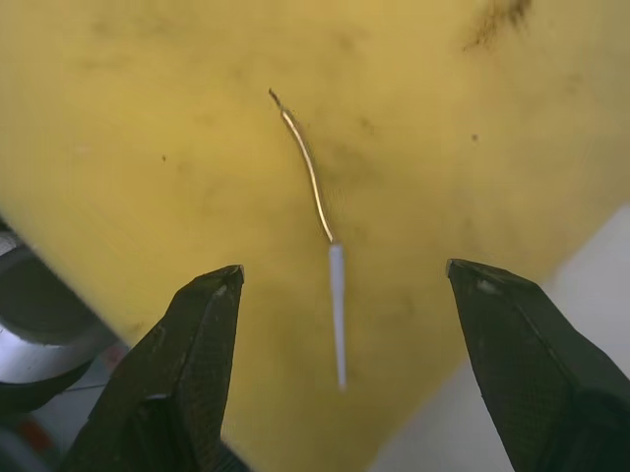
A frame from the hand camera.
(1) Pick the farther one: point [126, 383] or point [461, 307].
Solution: Point [461, 307]
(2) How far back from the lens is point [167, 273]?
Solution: 11.7 centimeters
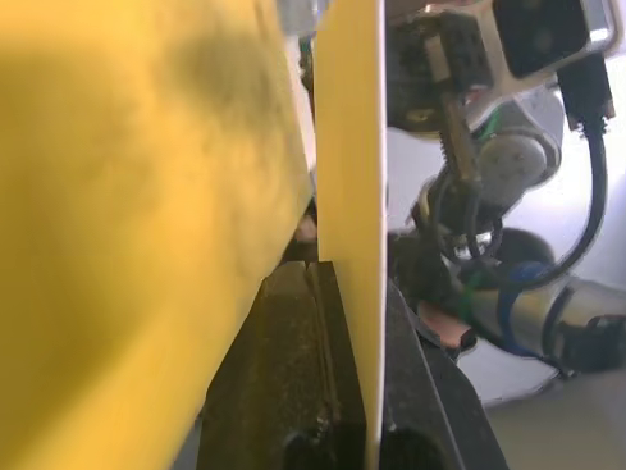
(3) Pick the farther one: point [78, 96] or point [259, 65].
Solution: Point [259, 65]
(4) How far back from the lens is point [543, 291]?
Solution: 36.5 centimeters
